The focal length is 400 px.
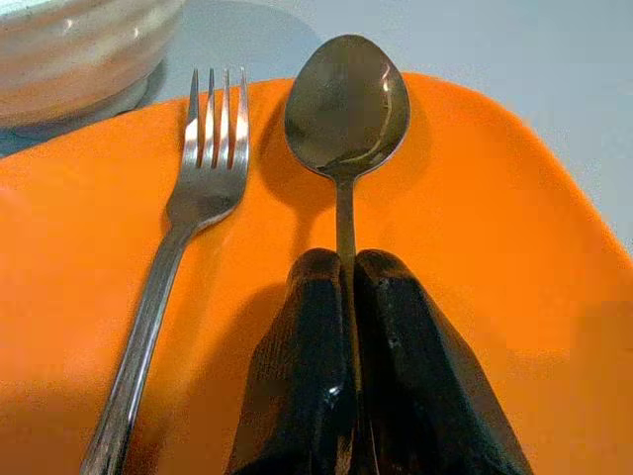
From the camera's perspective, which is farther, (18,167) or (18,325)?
(18,167)

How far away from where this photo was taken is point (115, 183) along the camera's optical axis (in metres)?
0.135

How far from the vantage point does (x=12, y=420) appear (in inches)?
3.77

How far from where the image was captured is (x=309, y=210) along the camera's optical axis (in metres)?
0.132

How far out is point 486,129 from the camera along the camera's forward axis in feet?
0.423

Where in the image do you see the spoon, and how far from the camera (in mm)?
[346,100], 130 mm

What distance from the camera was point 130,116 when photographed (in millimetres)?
148

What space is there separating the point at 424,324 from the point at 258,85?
0.383 feet

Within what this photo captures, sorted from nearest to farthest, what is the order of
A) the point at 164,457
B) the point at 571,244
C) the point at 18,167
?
the point at 164,457 < the point at 571,244 < the point at 18,167

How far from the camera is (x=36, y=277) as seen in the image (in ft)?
0.381

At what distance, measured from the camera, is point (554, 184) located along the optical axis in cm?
11.9

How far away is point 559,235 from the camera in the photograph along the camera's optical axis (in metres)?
0.114

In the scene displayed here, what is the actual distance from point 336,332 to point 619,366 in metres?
0.077

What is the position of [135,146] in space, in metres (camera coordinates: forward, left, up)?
(0.143, 0.066, 0.031)

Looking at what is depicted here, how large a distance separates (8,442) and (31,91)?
0.329 ft

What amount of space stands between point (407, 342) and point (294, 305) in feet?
0.071

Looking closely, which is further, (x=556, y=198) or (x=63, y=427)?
(x=556, y=198)

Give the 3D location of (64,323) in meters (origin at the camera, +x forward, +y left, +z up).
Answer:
(0.110, 0.070, -0.025)
